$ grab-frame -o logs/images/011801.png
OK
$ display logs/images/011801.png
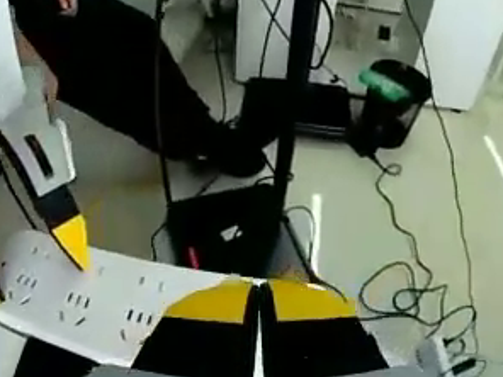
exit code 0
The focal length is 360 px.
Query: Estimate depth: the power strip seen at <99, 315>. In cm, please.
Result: 20
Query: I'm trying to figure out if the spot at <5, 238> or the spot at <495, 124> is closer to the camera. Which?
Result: spot at <5, 238>
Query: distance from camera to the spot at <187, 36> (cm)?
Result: 198
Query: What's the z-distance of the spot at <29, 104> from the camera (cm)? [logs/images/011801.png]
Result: 15
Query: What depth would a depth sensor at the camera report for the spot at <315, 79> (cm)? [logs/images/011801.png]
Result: 165
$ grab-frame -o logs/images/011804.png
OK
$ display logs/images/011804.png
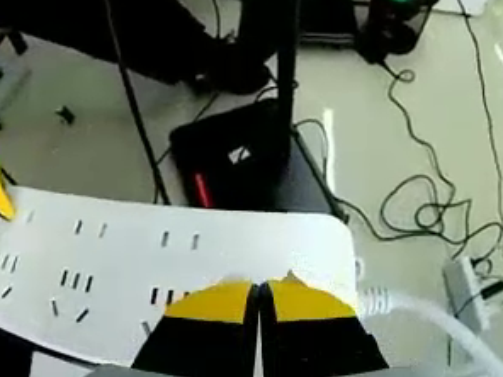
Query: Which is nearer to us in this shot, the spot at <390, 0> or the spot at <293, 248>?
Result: spot at <293, 248>
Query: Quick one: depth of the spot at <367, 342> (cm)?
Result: 7
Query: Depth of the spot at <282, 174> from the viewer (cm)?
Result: 97
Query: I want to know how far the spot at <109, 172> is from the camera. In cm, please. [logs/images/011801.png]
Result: 129
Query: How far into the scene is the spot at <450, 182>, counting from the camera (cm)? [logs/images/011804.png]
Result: 99
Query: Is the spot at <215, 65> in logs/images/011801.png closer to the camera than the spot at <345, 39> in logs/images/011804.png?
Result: nope
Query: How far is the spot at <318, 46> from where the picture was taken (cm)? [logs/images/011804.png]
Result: 128
